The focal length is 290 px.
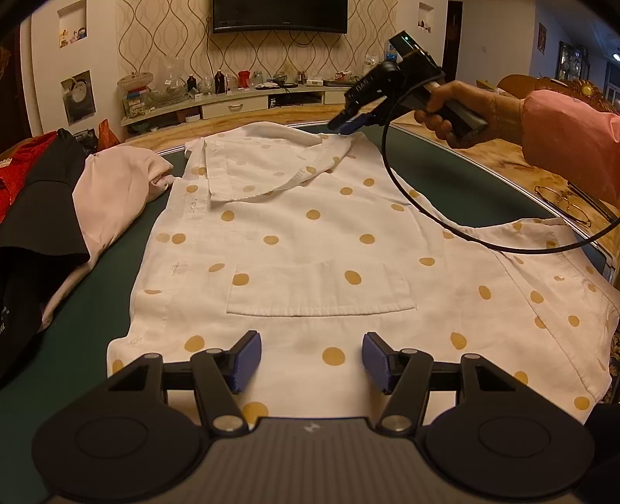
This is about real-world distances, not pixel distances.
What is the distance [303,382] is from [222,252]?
0.409ft

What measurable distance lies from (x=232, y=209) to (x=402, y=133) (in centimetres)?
39.7

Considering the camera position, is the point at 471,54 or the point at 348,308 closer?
the point at 348,308

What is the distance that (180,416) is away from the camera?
5.0 centimetres

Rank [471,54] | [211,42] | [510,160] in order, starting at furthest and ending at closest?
[471,54] > [211,42] > [510,160]

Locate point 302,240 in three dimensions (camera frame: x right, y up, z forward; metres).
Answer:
(-0.010, 0.021, 0.229)

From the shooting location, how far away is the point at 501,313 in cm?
17.1

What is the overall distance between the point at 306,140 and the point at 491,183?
282 mm

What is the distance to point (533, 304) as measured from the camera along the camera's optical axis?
0.576 feet

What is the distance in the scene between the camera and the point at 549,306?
0.17m

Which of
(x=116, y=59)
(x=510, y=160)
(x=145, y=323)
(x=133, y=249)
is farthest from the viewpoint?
(x=116, y=59)

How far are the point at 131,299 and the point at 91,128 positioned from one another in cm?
216.0

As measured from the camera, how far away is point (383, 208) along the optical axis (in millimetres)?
268

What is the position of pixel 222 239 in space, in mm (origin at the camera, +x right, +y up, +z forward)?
(-76, 23, 229)

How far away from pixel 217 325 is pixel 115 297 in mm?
100

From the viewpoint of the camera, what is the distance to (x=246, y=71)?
1.71m

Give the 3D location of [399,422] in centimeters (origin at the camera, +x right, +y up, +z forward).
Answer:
(1.8, -3.3, 5.3)

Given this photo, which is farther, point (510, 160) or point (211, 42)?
point (211, 42)

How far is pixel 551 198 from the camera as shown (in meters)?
0.37

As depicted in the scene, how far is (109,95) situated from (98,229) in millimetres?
2003

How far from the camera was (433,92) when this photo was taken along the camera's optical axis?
249mm

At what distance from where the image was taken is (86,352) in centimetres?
14.5
